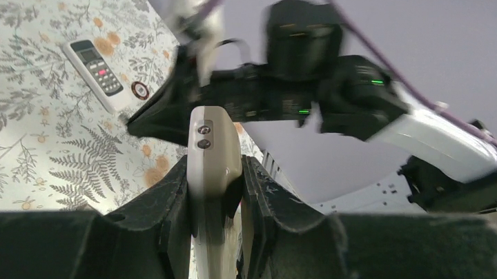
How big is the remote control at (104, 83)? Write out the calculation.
Actual span ≈ 13.2 cm
Opposite edges: (73, 41), (122, 108)
Apparent span = √((122 - 73)² + (108 - 41)²) = 83 px
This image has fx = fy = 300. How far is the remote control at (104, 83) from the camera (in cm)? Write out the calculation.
Distance from the camera = focal length · actual span / apparent span = 300 · 13.2 / 83 = 47.7 cm
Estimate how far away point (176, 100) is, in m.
0.290
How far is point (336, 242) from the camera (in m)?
0.035
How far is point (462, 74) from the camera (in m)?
0.657
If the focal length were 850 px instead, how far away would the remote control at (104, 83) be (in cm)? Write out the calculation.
Distance from the camera = focal length · actual span / apparent span = 850 · 13.2 / 83 = 135.2 cm
